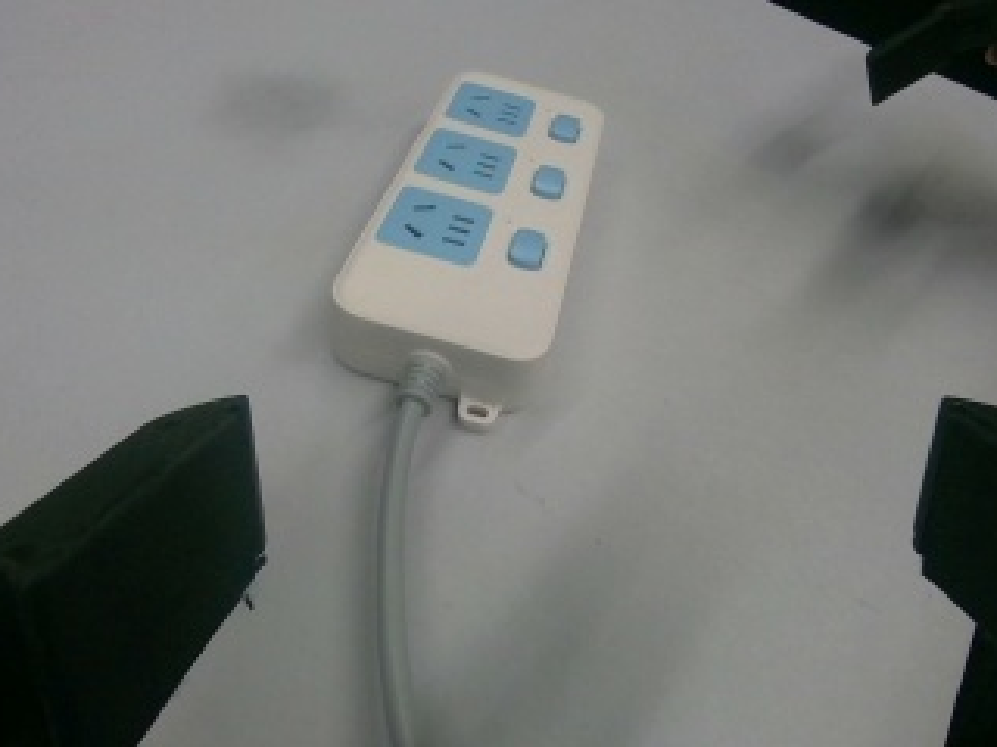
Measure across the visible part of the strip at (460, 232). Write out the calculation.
Actual span ≈ 6.9 cm
Edges: (377, 207), (568, 266)
Span in the image = √((568 - 377)² + (266 - 207)²) = 200 px
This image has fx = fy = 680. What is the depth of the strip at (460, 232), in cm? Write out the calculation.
Depth = focal length · actual span / span in the image = 680 · 6.9 / 200 = 23.5 cm
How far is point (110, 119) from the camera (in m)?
0.28
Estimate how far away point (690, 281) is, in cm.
28.4
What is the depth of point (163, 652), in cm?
6.8
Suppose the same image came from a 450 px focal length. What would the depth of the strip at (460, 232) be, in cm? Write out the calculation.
Depth = focal length · actual span / span in the image = 450 · 6.9 / 200 = 15.5 cm
